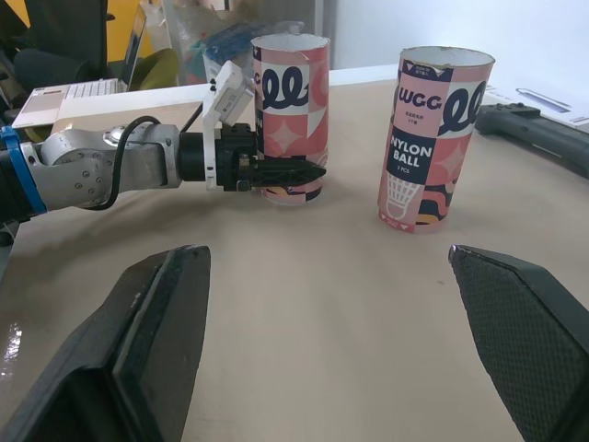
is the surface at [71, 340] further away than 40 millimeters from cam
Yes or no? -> Yes
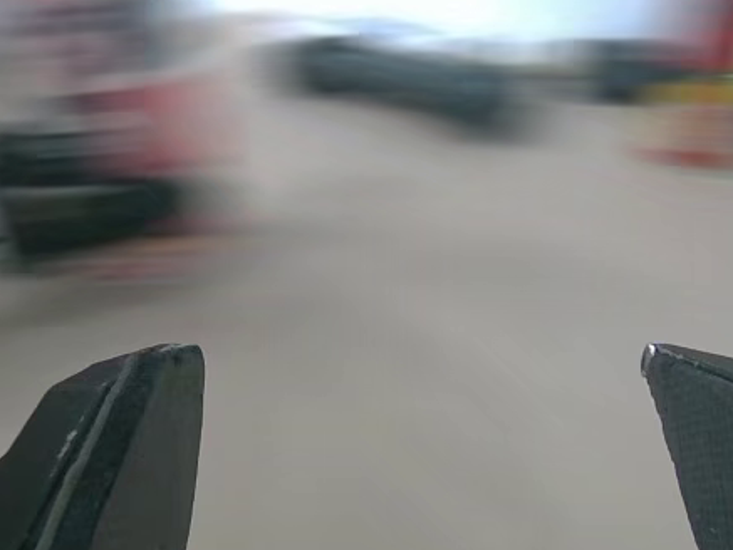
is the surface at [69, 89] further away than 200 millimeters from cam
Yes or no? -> Yes
